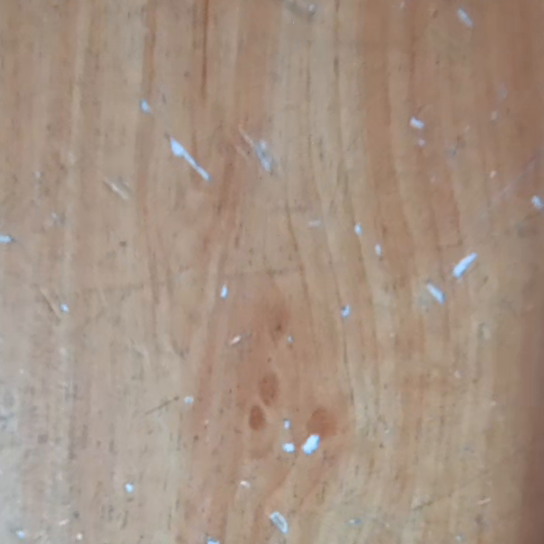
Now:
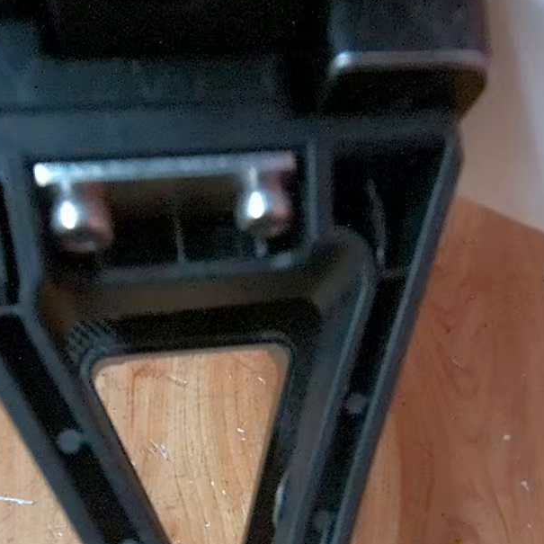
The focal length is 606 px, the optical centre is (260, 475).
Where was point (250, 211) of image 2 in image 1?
moved
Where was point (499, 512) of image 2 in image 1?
out of view
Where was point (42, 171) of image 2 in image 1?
moved
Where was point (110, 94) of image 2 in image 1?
moved
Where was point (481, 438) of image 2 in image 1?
out of view
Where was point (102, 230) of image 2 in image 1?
moved
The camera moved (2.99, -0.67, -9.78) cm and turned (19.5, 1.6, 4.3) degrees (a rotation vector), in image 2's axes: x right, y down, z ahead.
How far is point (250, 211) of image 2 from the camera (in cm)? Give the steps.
Match in image 1: it moved, so can't triangulate
Depth ≈ 7.1 cm
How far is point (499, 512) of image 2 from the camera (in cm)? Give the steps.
Match in image 1: out of view, so can't triangulate
Depth ≈ 22.3 cm
